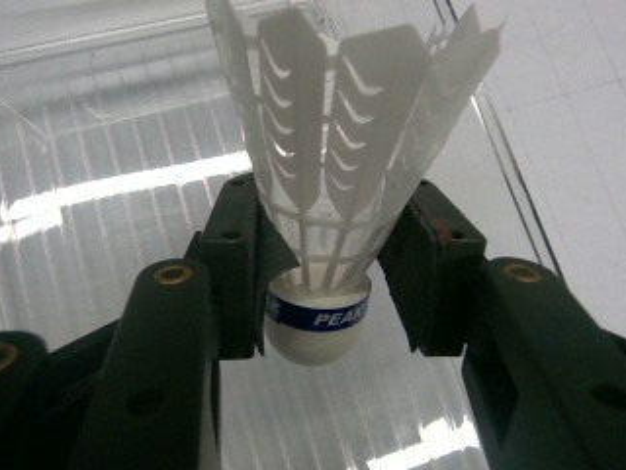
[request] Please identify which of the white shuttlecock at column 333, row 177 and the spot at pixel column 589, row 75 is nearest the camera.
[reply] The white shuttlecock at column 333, row 177 is nearer.
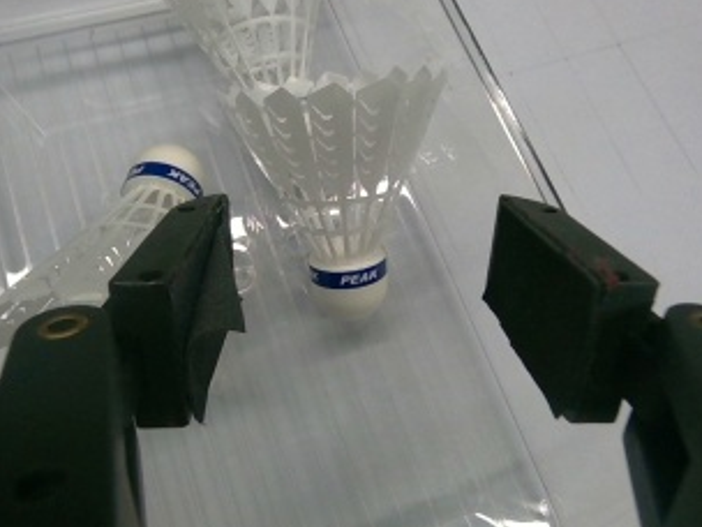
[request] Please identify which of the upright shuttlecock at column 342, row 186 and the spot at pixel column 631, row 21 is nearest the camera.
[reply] The upright shuttlecock at column 342, row 186 is nearer.
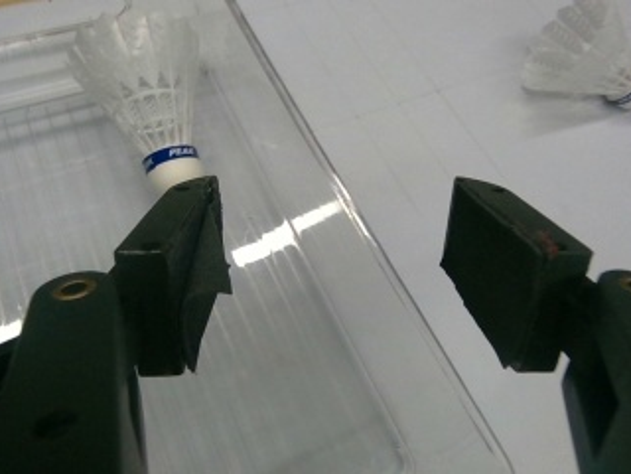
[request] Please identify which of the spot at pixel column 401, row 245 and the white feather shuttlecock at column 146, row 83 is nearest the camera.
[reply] The white feather shuttlecock at column 146, row 83 is nearer.
